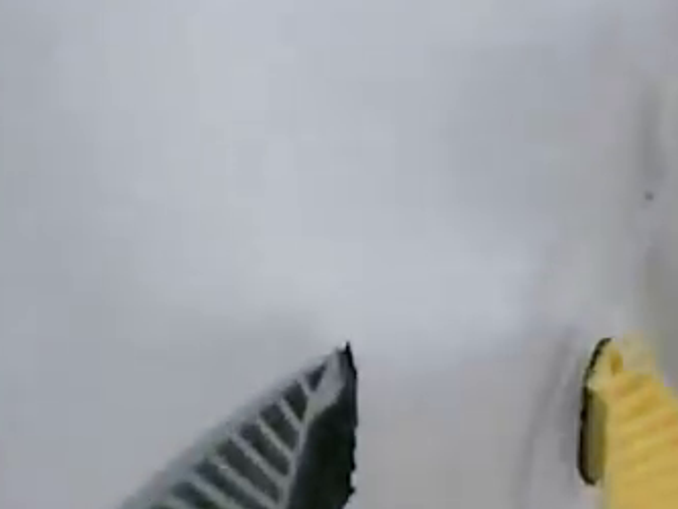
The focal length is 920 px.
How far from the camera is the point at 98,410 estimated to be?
145mm

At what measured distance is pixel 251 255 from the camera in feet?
0.441

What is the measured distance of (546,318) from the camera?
0.404 ft

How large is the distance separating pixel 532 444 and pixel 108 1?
3.44 inches

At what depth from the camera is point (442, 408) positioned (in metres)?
0.129

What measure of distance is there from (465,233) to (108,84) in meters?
0.056

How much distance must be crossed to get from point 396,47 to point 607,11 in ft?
0.093

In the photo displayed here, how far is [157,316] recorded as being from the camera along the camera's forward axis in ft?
0.459

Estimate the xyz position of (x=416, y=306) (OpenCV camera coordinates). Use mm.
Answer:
(11, 7, 128)

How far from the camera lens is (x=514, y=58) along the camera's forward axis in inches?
4.73

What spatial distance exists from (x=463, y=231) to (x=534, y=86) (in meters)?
0.022

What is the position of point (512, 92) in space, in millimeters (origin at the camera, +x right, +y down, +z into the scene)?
(23, -22, 121)

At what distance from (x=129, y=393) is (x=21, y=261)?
0.026 meters

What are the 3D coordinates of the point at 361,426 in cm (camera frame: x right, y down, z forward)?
(0.3, 2.5, 13.3)

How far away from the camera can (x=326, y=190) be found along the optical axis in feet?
0.426

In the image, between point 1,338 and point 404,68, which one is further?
point 1,338

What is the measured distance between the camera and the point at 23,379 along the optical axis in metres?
0.148

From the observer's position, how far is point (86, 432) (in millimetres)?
146

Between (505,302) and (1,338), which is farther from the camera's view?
(1,338)
